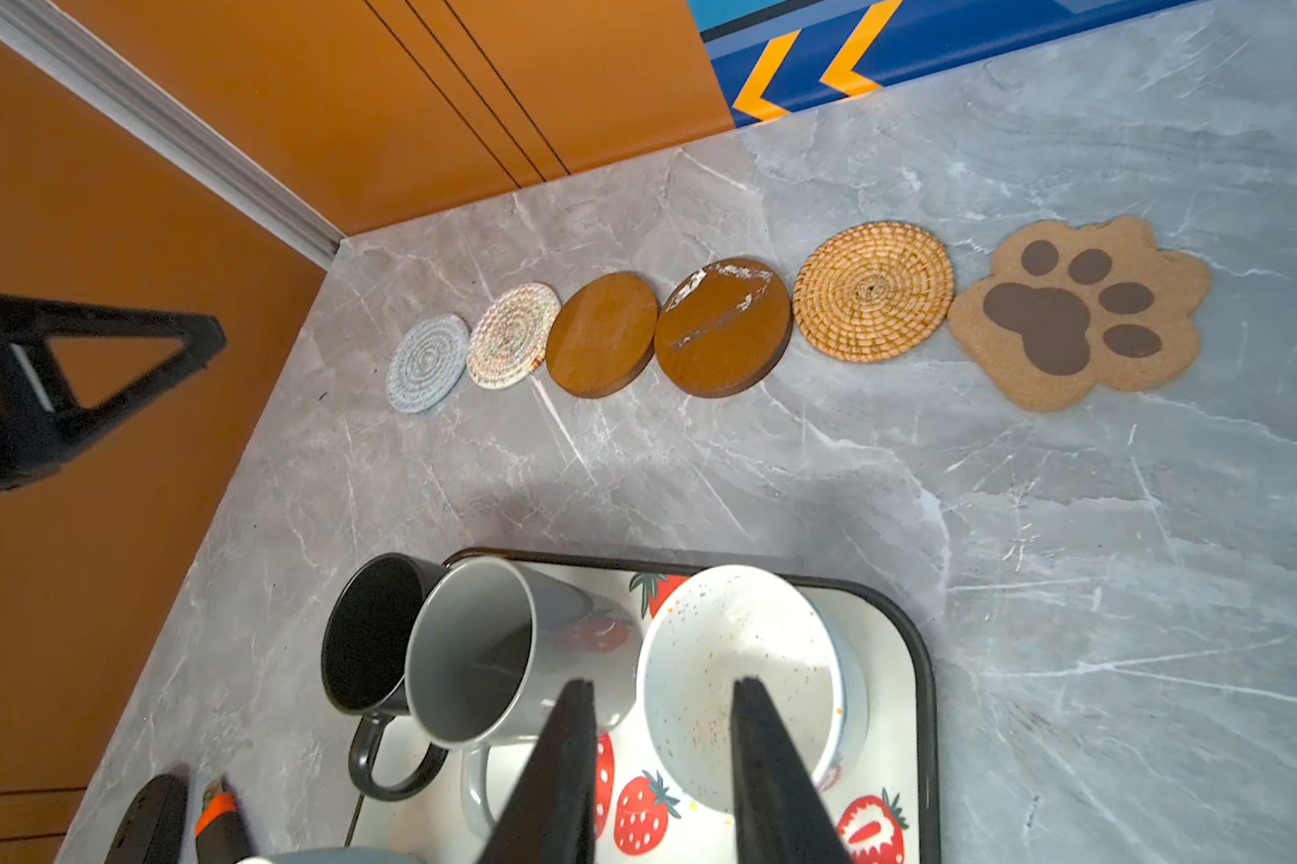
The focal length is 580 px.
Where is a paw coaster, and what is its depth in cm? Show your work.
Position in the image: (1082, 307)
Edge pixels: (1061, 222), (1098, 383)
Apparent size = √((1098 - 1061)² + (383 - 222)²) = 165 px
True size ≈ 10.2 cm
Distance from the camera = focal length × true size / apparent size = 580 × 10.2 / 165 = 35.9 cm
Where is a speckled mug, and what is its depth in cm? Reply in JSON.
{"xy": [733, 625], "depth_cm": 28.8}
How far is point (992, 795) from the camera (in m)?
0.263
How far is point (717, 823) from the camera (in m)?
0.301
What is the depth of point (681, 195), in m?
0.536
